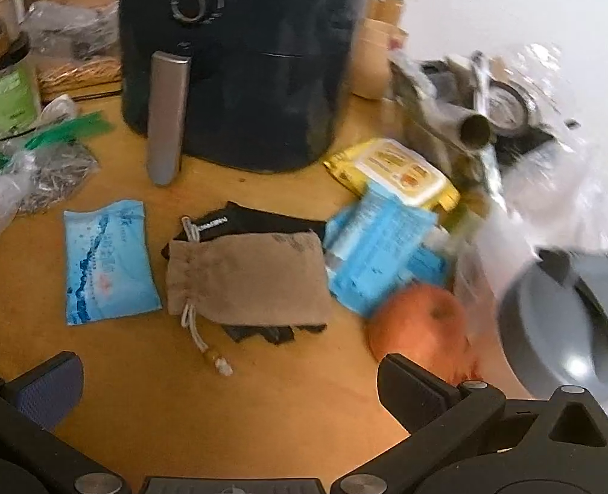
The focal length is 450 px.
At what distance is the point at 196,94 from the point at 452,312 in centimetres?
28.6

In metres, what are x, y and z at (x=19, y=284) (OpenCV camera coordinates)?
(-0.240, 0.032, 0.331)

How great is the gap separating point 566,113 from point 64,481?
23.65 inches

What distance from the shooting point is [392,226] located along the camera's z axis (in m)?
0.400

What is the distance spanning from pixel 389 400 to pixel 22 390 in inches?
4.11

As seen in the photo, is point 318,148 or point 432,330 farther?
point 318,148

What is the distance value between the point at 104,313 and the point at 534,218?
378mm

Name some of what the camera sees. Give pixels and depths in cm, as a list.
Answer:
- tan drawstring fabric pouch (248,278): 34.2 cm
- orange apple (420,320): 31.9 cm
- light-blue soft wipes packet (109,263): 34.8 cm
- black folded cloth (269,221): 40.7 cm
- dark navy air fryer (248,28): 33.9 cm

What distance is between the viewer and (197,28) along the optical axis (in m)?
0.340

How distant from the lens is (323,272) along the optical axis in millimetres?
353

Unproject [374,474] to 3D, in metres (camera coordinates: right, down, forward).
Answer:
(0.013, 0.038, 0.069)

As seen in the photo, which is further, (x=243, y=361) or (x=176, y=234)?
(x=176, y=234)

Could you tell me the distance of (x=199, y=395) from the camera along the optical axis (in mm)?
309

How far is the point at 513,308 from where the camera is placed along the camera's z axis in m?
0.209

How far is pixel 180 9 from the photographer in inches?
12.87

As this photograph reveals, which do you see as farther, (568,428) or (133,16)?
(133,16)

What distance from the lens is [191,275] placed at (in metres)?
0.341

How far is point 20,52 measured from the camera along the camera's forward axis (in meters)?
0.387
